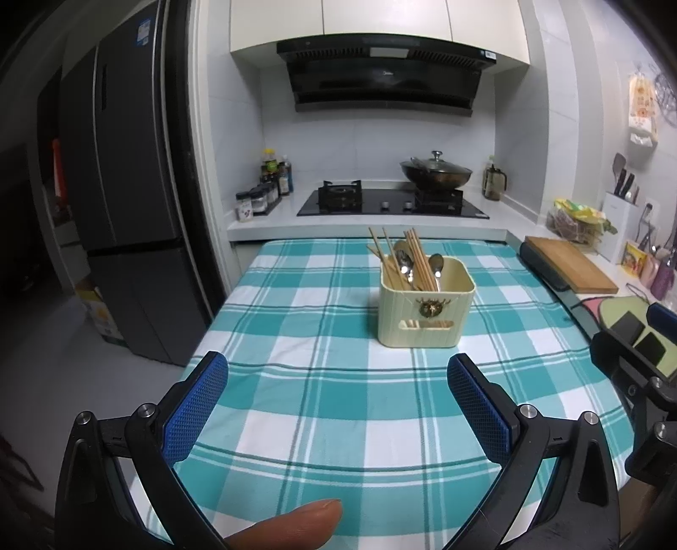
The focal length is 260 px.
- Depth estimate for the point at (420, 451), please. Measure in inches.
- roughly 11.1 in
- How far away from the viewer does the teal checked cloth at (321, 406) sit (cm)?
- roughly 36.1 cm
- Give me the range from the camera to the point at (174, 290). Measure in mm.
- roughly 977 mm
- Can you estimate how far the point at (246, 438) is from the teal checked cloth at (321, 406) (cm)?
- roughly 12.3 cm
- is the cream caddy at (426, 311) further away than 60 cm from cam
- nope
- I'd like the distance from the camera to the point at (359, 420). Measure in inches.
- roughly 13.3 in
